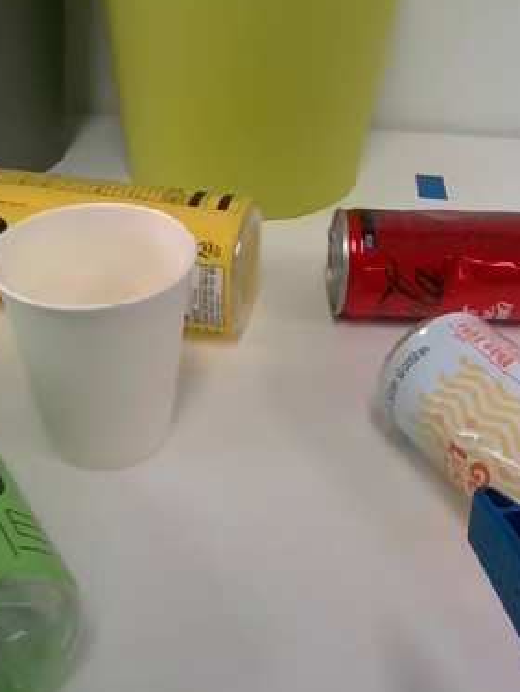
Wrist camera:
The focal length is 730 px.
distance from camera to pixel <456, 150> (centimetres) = 55.0
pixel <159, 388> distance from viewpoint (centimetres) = 26.0
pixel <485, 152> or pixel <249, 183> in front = pixel <249, 183>
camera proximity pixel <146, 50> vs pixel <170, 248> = pixel <170, 248>
